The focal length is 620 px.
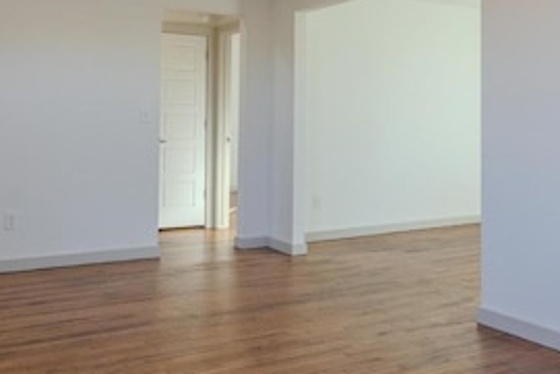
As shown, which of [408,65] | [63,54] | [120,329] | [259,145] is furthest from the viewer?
[408,65]

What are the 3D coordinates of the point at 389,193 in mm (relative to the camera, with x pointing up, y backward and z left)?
(-36, -6735, -1141)

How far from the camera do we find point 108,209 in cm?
496

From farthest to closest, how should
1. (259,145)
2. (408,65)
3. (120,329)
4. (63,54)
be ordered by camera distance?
(408,65), (259,145), (63,54), (120,329)

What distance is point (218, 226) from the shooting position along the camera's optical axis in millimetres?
6637

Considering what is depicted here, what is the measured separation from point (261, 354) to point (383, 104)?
3.98 metres

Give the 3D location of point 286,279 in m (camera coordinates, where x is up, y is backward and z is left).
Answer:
(-0.66, -4.67, -0.03)

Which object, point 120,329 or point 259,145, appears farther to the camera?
point 259,145

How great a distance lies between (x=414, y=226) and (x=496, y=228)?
3297 mm

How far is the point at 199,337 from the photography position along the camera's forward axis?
11.1 ft

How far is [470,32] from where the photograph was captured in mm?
7247

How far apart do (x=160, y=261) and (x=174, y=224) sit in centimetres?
145

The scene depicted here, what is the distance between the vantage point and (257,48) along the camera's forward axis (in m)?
5.61

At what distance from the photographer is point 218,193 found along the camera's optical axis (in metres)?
6.68

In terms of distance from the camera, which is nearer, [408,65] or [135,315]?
[135,315]

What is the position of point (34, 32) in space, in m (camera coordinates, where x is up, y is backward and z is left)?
(1.19, -4.48, 1.90)

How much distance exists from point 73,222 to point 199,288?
48.9 inches

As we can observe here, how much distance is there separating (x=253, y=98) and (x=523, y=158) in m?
2.72

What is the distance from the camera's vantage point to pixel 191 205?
6.61 metres

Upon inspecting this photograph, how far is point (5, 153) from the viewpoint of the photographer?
447 cm

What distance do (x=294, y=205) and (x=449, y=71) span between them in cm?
279

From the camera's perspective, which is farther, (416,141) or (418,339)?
(416,141)

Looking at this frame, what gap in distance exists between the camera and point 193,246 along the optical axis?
5709 millimetres
